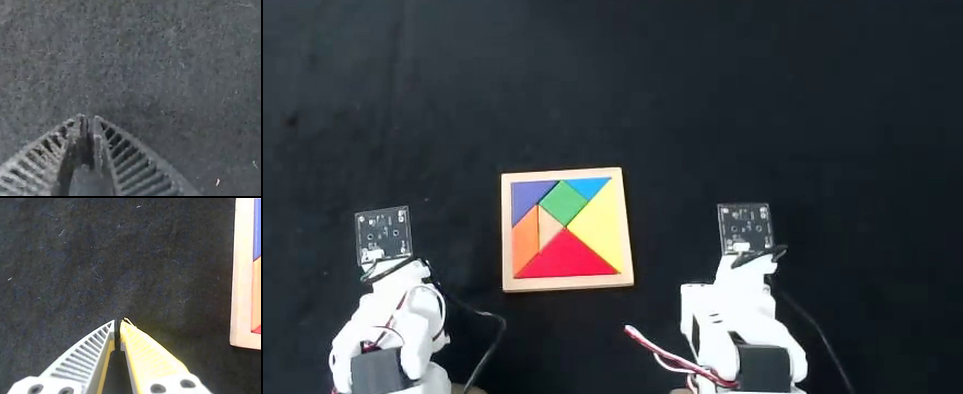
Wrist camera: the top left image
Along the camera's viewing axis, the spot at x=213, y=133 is 144 millimeters out.
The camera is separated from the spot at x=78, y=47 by 140 millimeters.
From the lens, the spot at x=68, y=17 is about 139 millimeters away.
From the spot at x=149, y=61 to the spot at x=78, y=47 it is 30 millimeters.
